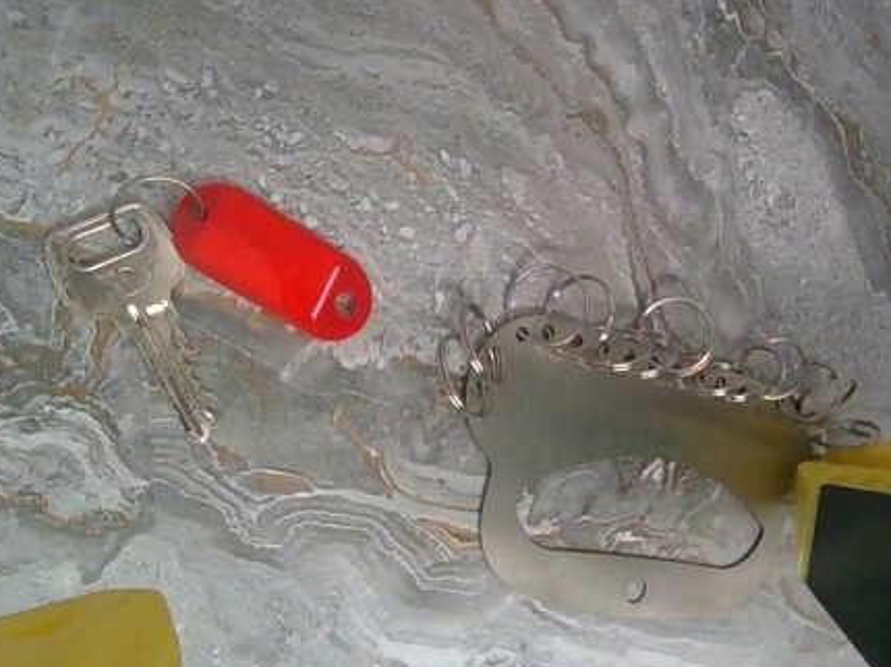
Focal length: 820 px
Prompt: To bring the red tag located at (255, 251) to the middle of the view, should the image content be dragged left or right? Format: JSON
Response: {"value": "right"}

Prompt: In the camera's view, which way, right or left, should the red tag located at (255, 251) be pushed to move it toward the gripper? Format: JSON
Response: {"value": "right"}

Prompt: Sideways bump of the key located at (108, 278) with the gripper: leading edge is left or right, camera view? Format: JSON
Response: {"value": "left"}

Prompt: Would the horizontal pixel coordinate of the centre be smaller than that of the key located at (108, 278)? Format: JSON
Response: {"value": "no"}

